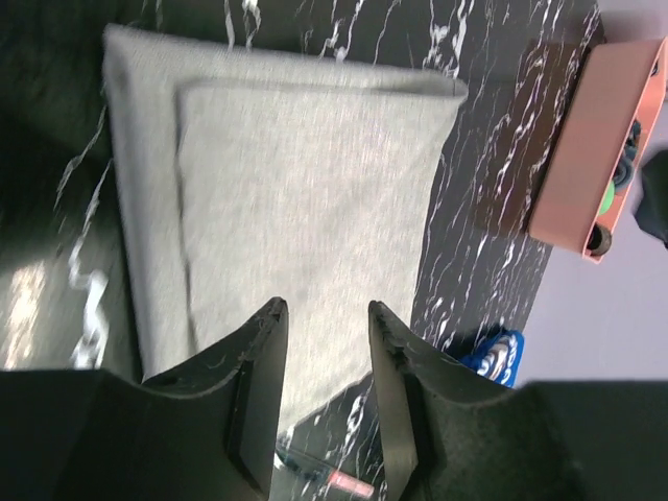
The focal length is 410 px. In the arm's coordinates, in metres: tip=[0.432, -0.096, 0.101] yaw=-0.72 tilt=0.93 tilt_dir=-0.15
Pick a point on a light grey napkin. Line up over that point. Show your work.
Light grey napkin: pixel (275, 172)
Going straight down, the gripper lands at: (210, 249)
Error right in the picture ≈ 0.044 m
Error up in the picture ≈ 0.030 m
Picture right, in the arm's axes = (cos(yaw), sin(yaw)) = (cos(-0.72), sin(-0.72)) = (0.752, -0.659)
Picture up, in the arm's axes = (-sin(yaw), cos(yaw)) = (0.659, 0.752)
Move = error right × picture right + error up × picture up = 0.044 × (0.752, -0.659) + 0.030 × (0.659, 0.752) = (0.053, -0.006) m
Goal = tip + move = (0.432, -0.096) + (0.053, -0.006) = (0.485, -0.102) m
Length of the move = √(0.053² + (-0.006)²) = 0.053 m
Lined up to begin with (within 0.02 m)? 0.053 ≥ 0.02, so no
